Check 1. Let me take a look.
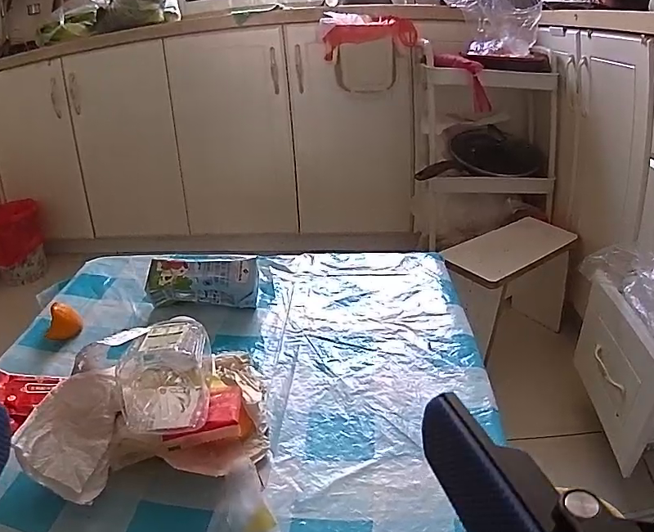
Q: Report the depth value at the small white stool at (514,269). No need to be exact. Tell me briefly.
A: Somewhere near 100 cm.
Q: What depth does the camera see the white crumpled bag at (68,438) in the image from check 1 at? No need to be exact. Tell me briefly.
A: Looks like 32 cm.
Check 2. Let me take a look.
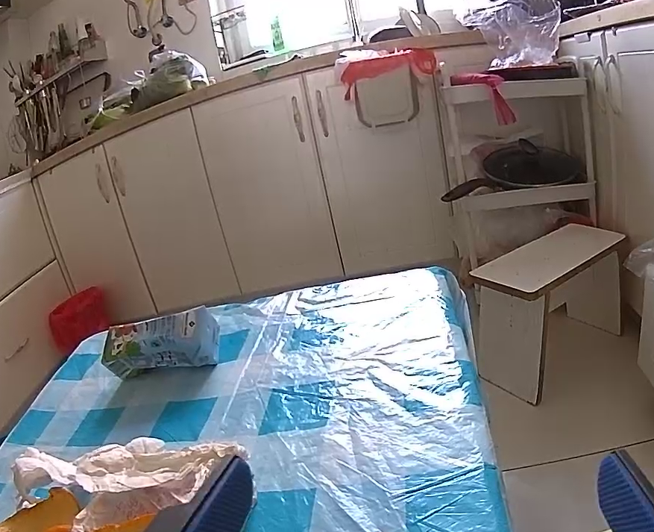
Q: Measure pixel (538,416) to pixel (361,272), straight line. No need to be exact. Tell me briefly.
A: Best guess: 80 cm.
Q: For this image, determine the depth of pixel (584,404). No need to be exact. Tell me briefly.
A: Around 78 cm.
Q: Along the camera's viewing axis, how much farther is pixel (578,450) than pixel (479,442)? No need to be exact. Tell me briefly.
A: Close to 43 cm.
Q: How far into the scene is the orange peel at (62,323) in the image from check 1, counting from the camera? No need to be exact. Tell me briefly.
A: 50 cm.
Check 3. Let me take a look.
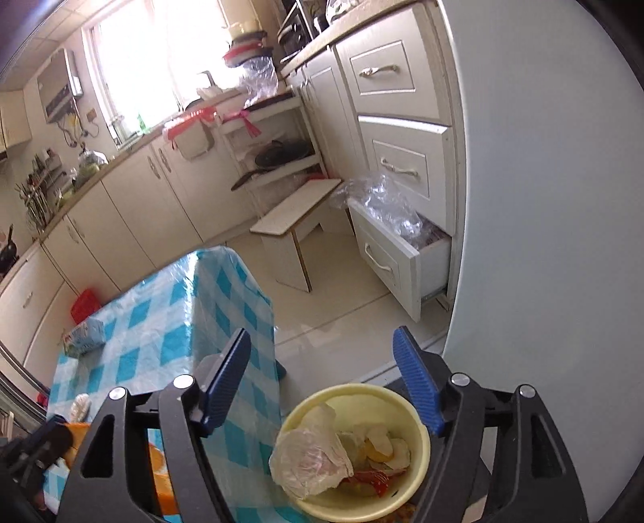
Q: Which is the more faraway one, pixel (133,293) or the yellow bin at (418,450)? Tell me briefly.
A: Pixel (133,293) is further away.
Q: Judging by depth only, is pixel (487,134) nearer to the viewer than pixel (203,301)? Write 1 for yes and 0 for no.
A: 1
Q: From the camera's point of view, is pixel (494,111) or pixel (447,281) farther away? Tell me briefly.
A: Probably pixel (447,281).
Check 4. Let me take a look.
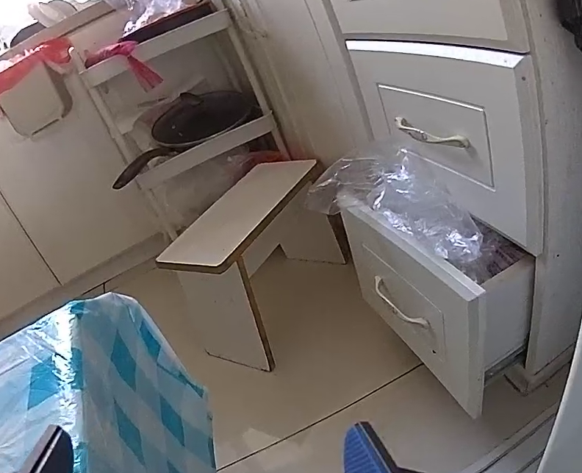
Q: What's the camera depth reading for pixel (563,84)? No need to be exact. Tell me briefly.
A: The camera is 37 cm from pixel (563,84).
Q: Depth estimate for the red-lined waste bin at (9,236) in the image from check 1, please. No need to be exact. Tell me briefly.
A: Around 142 cm.
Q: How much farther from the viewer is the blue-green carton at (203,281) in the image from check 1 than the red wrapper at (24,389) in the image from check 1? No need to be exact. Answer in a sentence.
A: The blue-green carton at (203,281) in the image from check 1 is farther by 20 cm.
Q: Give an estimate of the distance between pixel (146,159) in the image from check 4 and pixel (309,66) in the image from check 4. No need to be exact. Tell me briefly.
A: About 45 cm apart.
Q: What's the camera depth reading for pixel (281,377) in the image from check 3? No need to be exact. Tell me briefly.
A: Its depth is about 66 cm.
